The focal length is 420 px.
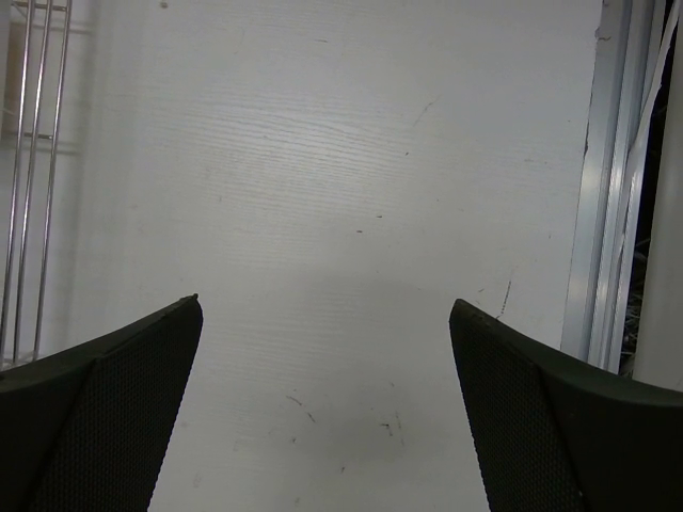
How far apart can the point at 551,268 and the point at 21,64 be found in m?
0.503

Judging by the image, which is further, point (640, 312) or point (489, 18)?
point (640, 312)

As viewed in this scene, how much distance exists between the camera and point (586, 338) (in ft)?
1.248

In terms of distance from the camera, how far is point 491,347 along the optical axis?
0.108 meters

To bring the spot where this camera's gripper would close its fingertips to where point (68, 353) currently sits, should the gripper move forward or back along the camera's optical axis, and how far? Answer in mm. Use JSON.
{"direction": "back", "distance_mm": 56}

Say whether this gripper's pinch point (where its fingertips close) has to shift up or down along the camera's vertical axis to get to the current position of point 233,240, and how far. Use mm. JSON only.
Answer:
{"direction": "up", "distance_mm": 36}

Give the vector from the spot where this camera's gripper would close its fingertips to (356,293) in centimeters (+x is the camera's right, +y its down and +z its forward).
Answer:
(2.0, 1.1, 22.1)

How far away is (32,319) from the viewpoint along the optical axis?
37.4cm

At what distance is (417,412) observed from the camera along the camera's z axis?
37.3 cm

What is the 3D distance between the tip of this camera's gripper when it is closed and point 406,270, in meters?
0.229

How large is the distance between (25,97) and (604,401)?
474 millimetres

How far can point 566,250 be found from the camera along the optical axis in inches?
14.53

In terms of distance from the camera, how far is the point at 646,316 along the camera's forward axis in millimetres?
386

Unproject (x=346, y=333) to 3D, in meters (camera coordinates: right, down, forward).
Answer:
(0.004, 0.063, 0.372)

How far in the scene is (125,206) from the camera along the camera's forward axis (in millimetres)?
371

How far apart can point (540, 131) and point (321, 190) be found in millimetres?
200

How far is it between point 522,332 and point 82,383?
0.361m

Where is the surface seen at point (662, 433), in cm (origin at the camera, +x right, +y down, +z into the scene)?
(4.0, 2.1, 5.1)

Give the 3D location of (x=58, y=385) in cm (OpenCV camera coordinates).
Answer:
(-5.2, 2.2, 7.5)

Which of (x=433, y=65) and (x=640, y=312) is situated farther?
(x=640, y=312)

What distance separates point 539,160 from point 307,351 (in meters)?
0.266

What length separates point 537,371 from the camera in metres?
0.085

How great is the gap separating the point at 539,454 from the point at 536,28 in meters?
0.396

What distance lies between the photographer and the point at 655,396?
6.8cm
